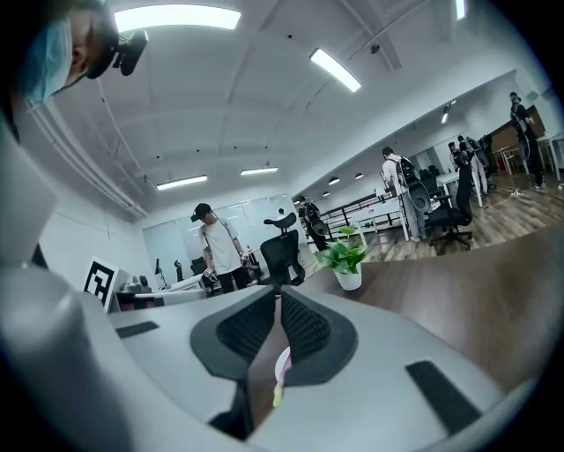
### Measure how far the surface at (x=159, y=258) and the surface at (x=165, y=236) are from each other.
Close to 68.9 centimeters.

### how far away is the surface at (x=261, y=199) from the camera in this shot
That's 491.9 centimeters.

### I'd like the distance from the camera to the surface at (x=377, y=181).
It's 367.6 centimeters away.

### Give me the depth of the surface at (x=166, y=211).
I'd estimate 344.8 centimeters.

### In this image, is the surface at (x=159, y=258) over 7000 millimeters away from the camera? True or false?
false

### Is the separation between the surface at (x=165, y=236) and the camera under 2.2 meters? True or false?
false

